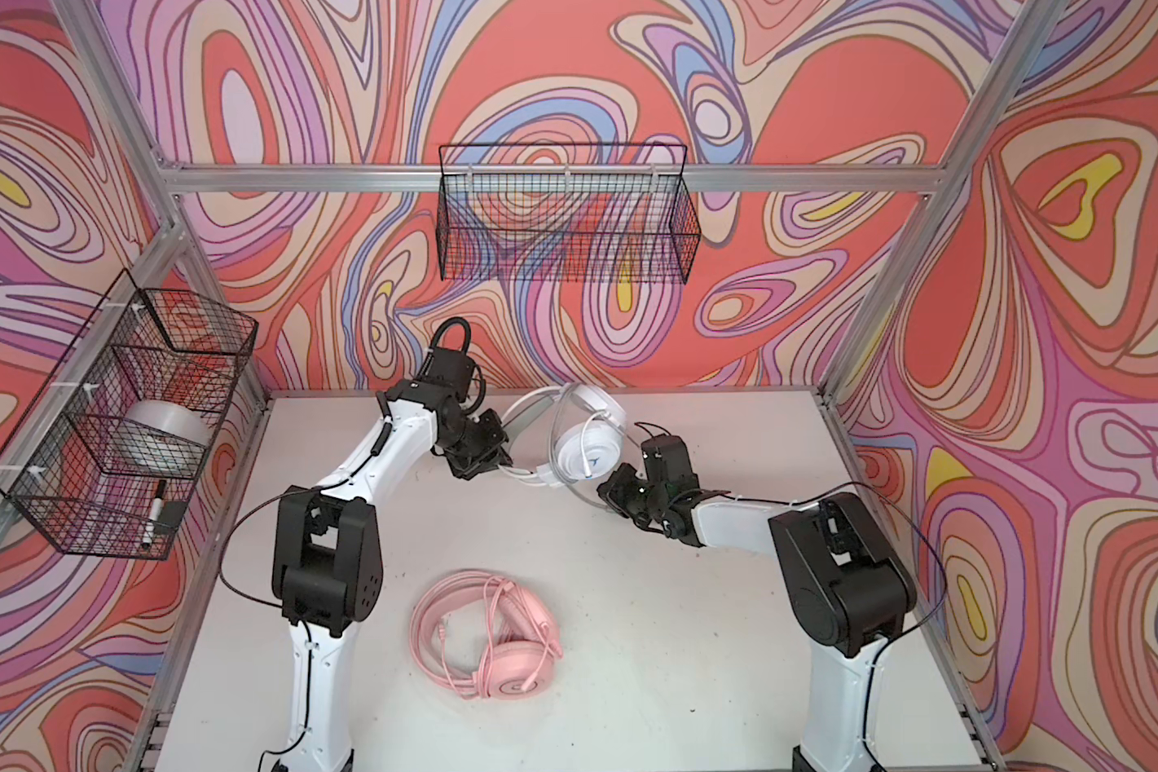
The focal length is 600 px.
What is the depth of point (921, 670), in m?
0.88
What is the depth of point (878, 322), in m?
1.13
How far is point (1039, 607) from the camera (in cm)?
77.2
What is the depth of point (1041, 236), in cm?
77.7
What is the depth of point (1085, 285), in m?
0.71
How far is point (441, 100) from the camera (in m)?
0.87
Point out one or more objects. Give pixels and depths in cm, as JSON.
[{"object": "pink headphones", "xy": [523, 655], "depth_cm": 79.4}, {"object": "grey tape roll", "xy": [181, 423], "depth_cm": 75.1}]
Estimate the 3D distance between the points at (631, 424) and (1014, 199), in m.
0.61
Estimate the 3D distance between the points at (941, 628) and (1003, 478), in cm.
28.3
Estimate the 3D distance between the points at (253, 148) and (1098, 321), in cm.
114.0
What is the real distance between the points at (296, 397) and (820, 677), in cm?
108.0
